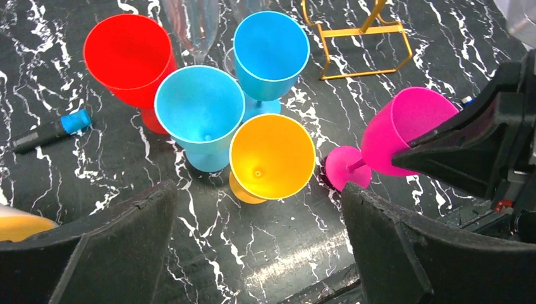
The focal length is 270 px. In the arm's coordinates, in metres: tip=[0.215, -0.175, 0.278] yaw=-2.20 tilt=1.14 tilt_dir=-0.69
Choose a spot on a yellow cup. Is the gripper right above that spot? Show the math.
Yellow cup: pixel (272, 158)
Where the gripper would land: (236, 213)
Error right in the picture ≈ 0.040 m
Error up in the picture ≈ 0.062 m
Picture right, in the arm's axes = (cos(yaw), sin(yaw)) = (cos(-2.20), sin(-2.20)) = (-0.589, -0.808)
Picture up, in the arm's axes = (-sin(yaw), cos(yaw)) = (0.808, -0.589)
Move = error right × picture right + error up × picture up = 0.040 × (-0.589, -0.808) + 0.062 × (0.808, -0.589) = (0.027, -0.069) m
New position = tip + move = (0.215, -0.175) + (0.027, -0.069) = (0.242, -0.244) m
Distance to move = √(0.027² + (-0.069)²) = 0.074 m
Lined up (within 0.02 m)? 0.074 ≥ 0.02, so no
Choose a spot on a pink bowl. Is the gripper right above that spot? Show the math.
Pink bowl: pixel (419, 109)
Where the gripper would land: (236, 213)
Error right in the picture ≈ 0.190 m
Error up in the picture ≈ 0.104 m
Picture right, in the arm's axes = (cos(yaw), sin(yaw)) = (cos(-2.20), sin(-2.20)) = (-0.589, -0.808)
Picture up, in the arm's axes = (-sin(yaw), cos(yaw)) = (0.808, -0.589)
Move = error right × picture right + error up × picture up = 0.190 × (-0.589, -0.808) + 0.104 × (0.808, -0.589) = (-0.028, -0.215) m
New position = tip + move = (0.215, -0.175) + (-0.028, -0.215) = (0.187, -0.390) m
Distance to move = √((-0.028)² + (-0.215)²) = 0.217 m
Lined up (within 0.02 m)? 0.217 ≥ 0.02, so no
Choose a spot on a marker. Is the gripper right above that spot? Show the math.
Marker: pixel (54, 130)
Where the gripper would land: (236, 213)
Error right in the picture ≈ -0.261 m
Error up in the picture ≈ 0.111 m
Picture right, in the arm's axes = (cos(yaw), sin(yaw)) = (cos(-2.20), sin(-2.20)) = (-0.589, -0.808)
Picture up, in the arm's axes = (-sin(yaw), cos(yaw)) = (0.808, -0.589)
Move = error right × picture right + error up × picture up = -0.261 × (-0.589, -0.808) + 0.111 × (0.808, -0.589) = (0.243, 0.146) m
New position = tip + move = (0.215, -0.175) + (0.243, 0.146) = (0.458, -0.029) m
Distance to move = √(0.243² + 0.146²) = 0.283 m
Lined up (within 0.02 m)? 0.283 ≥ 0.02, so no
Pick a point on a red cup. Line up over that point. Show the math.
Red cup: pixel (129, 58)
Where the gripper would land: (236, 213)
Error right in the picture ≈ -0.133 m
Error up in the picture ≈ 0.166 m
Picture right, in the arm's axes = (cos(yaw), sin(yaw)) = (cos(-2.20), sin(-2.20)) = (-0.589, -0.808)
Picture up, in the arm's axes = (-sin(yaw), cos(yaw)) = (0.808, -0.589)
Move = error right × picture right + error up × picture up = -0.133 × (-0.589, -0.808) + 0.166 × (0.808, -0.589) = (0.212, 0.010) m
New position = tip + move = (0.215, -0.175) + (0.212, 0.010) = (0.427, -0.165) m
Distance to move = √(0.212² + 0.010²) = 0.212 m
Already lined up (within 0.02 m)? 0.212 ≥ 0.02, so no
